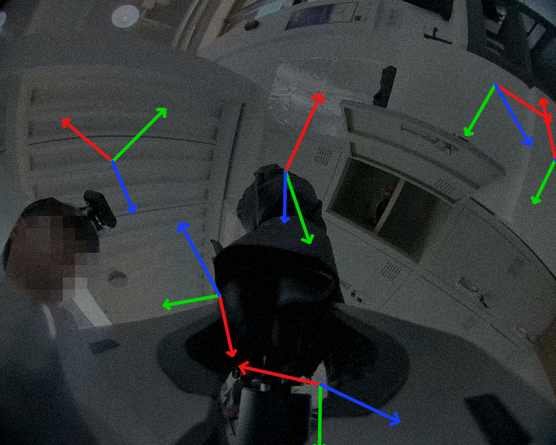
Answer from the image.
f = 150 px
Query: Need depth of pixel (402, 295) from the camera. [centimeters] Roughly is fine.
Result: 48 cm
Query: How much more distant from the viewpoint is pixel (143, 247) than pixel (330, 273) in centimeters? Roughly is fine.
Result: 135 cm
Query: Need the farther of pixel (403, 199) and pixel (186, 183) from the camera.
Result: Pixel (186, 183)
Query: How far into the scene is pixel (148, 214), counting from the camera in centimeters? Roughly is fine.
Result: 136 cm
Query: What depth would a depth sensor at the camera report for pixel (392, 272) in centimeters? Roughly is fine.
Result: 50 cm
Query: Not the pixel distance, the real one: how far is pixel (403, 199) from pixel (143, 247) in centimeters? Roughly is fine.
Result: 237 cm
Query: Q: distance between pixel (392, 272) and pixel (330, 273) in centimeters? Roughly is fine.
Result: 60 cm
